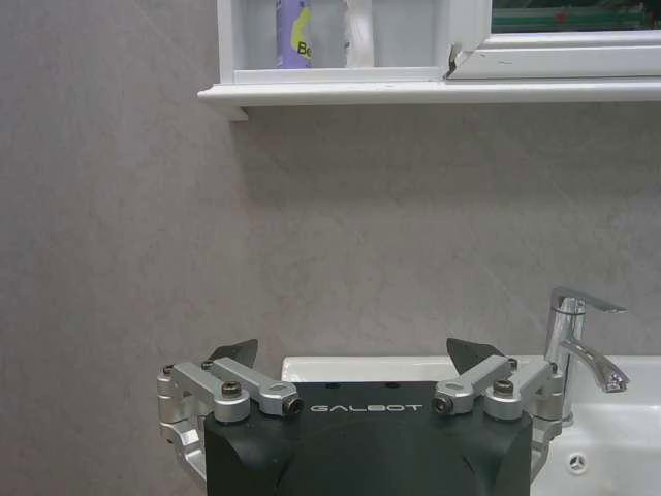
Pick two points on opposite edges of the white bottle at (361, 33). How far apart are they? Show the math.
Real span: about 3.8 cm
Edges: (345, 34), (373, 33)
Span in pixels = sqrt((373 - 345)^2 + (34 - 33)^2) = 28 px
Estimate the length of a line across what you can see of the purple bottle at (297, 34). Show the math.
Real span: about 3.9 cm
Edges: (277, 34), (309, 34)
Span in pixels = 309 - 277 = 32 px
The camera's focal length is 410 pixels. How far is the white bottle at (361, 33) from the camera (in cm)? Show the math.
Distance from the camera = focal length * real span / span in pixels = 410 * 3.8 / 28 = 55.6 cm
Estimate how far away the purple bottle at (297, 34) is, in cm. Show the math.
Distance from the camera = focal length * real span / span in pixels = 410 * 3.9 / 32 = 50.0 cm
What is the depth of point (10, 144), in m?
0.629
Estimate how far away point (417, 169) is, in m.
0.605
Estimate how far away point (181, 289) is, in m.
0.648
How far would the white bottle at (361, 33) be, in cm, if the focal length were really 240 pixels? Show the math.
Distance from the camera = focal length * real span / span in pixels = 240 * 3.8 / 28 = 32.6 cm
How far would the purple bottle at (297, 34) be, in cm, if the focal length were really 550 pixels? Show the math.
Distance from the camera = focal length * real span / span in pixels = 550 * 3.9 / 32 = 67.0 cm
